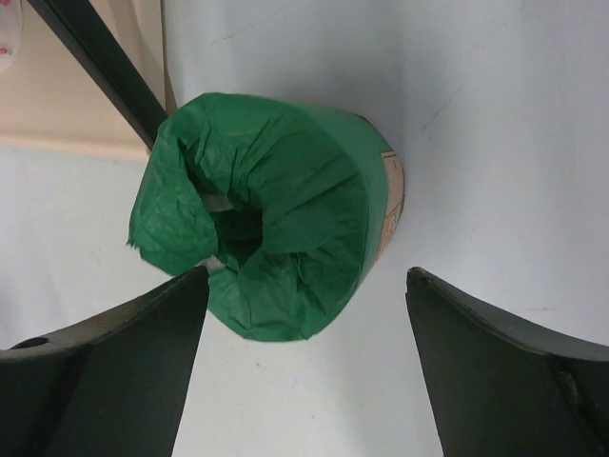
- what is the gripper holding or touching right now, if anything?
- it doesn't seem to be holding anything, its fingers are open.
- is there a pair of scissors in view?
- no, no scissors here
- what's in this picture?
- a round object covered in crinkled green plastic sits on a pale surface, with dark gripper fingers at the bottom and part of a beige panel and a black bar at the top left.
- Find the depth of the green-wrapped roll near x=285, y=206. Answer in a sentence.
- The z-distance from the camera to the green-wrapped roll near x=285, y=206 is 5.4 inches.
